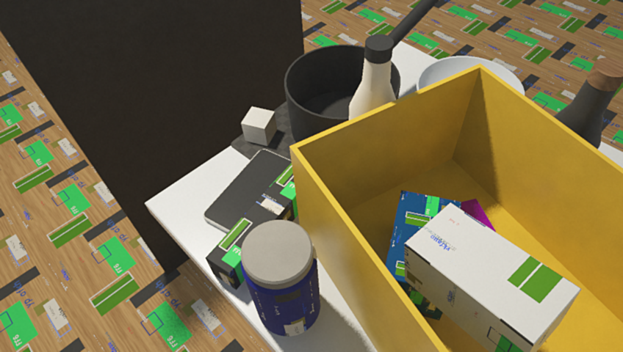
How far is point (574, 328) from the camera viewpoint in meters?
0.490

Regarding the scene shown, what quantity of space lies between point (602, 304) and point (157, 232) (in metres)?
0.962

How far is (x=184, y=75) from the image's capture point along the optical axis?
35.91 inches

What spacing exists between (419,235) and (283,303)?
0.147 meters

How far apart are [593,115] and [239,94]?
77.8 centimetres

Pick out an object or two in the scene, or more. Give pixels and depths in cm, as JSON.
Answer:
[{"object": "jar", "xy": [282, 276], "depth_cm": 40.0}, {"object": "box", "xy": [486, 283], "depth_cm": 36.6}, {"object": "phone", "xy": [245, 189], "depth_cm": 62.9}, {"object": "block", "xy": [259, 126], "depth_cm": 66.5}]

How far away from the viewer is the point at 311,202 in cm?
47.4

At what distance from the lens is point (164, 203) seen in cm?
63.2

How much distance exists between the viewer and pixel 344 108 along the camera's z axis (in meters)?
0.732

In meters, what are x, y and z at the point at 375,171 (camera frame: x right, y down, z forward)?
(0.084, -0.005, 0.570)

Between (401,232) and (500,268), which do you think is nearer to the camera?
(500,268)

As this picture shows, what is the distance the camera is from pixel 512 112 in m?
0.507

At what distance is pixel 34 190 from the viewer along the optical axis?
1487 millimetres

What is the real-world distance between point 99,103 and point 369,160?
0.551m

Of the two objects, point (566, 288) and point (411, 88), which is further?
point (411, 88)

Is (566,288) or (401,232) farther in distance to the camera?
(401,232)

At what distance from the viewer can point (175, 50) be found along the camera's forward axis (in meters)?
0.866

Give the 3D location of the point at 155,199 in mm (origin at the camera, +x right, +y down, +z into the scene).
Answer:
(-228, 35, 637)
